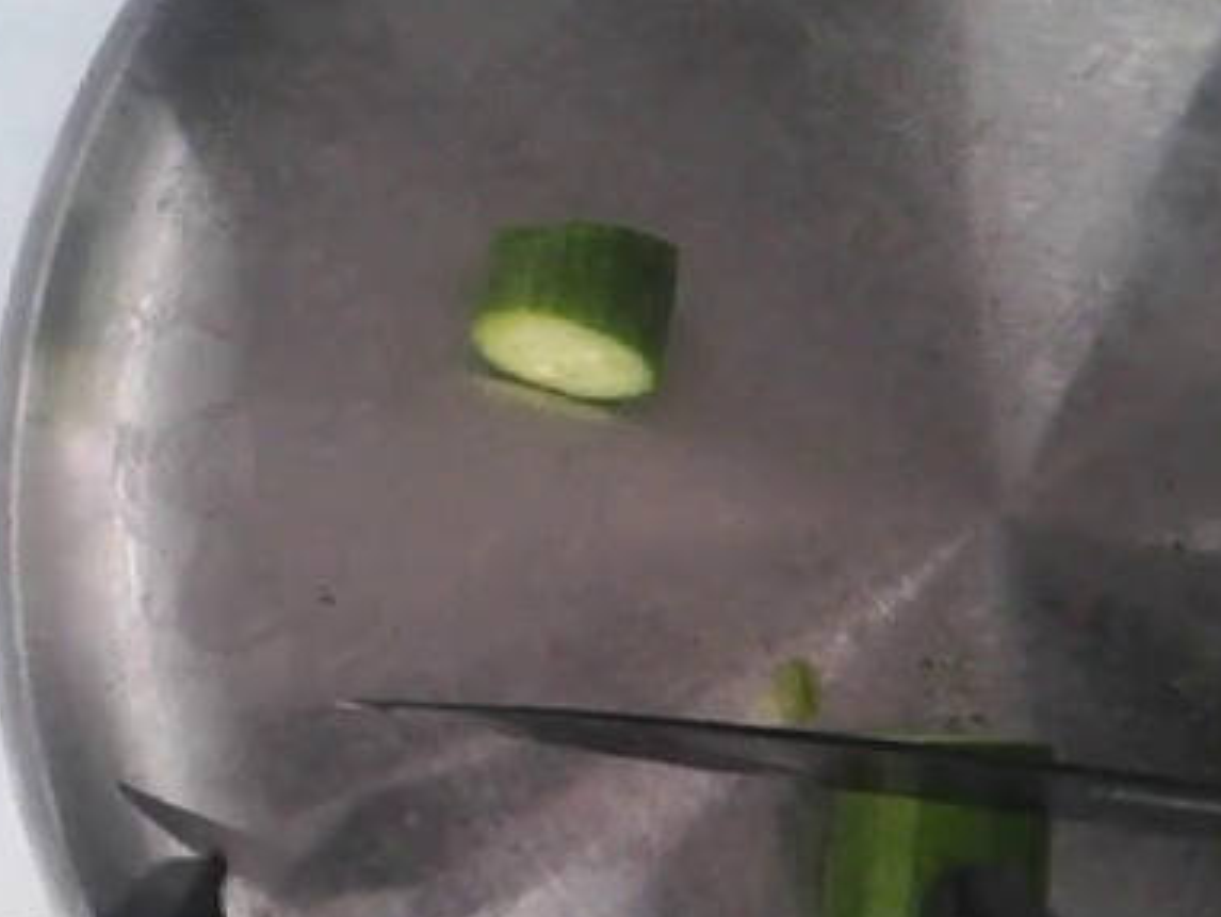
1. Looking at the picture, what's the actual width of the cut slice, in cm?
2.1 cm
